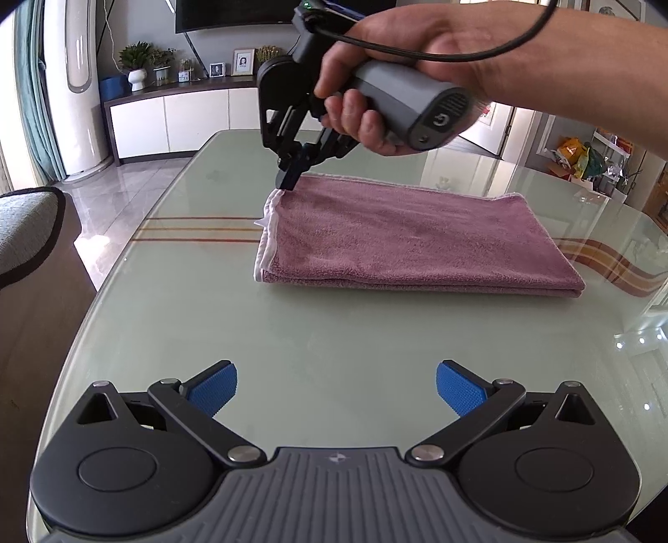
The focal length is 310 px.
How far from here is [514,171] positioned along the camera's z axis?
557 mm

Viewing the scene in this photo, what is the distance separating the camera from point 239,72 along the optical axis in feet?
5.00

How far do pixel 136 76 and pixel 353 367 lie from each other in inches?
88.09

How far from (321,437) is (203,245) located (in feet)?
0.68

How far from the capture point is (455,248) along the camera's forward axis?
0.943 feet

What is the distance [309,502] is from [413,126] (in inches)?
6.85

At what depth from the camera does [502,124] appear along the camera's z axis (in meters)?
2.03

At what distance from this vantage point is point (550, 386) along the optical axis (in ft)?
0.66

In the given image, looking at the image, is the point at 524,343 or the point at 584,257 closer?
the point at 524,343

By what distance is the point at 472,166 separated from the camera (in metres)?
0.52

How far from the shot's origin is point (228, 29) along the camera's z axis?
4.374 ft

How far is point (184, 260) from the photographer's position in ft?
0.86

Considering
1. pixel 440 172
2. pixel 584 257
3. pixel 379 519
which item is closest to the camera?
pixel 379 519

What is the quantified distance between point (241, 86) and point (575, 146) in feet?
7.59

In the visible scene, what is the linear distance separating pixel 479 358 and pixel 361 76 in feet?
0.72

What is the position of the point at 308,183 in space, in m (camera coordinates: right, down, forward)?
(-0.028, -0.110, 0.326)

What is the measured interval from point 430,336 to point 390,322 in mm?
33

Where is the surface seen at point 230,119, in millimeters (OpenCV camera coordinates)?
(-574, -924, 1487)

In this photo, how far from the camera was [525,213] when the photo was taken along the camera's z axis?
1.172ft

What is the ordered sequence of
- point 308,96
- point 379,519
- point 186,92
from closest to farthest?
point 379,519 → point 308,96 → point 186,92

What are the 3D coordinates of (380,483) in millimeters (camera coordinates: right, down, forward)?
(9, 39, 52)

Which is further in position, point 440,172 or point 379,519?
point 440,172

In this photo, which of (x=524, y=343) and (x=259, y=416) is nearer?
(x=259, y=416)
